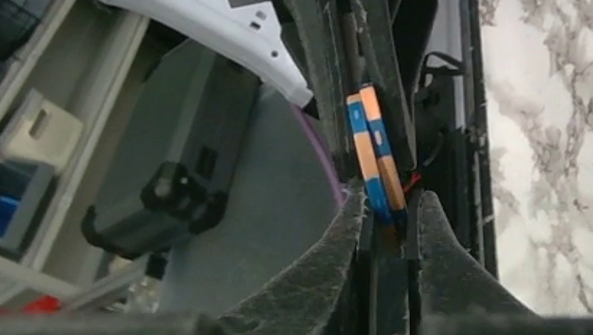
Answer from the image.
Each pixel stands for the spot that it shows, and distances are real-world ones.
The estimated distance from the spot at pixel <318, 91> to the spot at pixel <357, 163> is 2 centimetres.
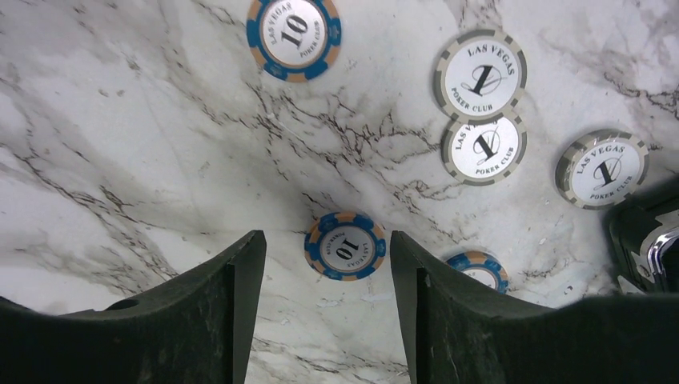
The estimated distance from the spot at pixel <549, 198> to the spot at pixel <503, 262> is 4 centimetres.
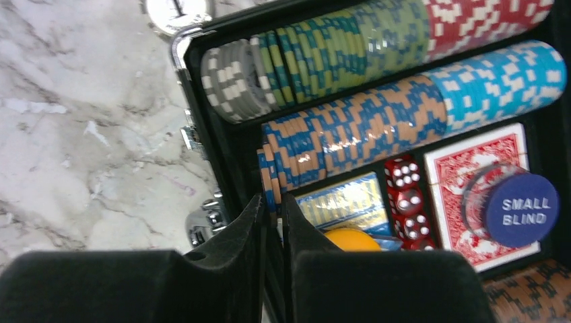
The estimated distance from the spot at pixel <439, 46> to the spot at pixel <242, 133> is 11 centimetres.
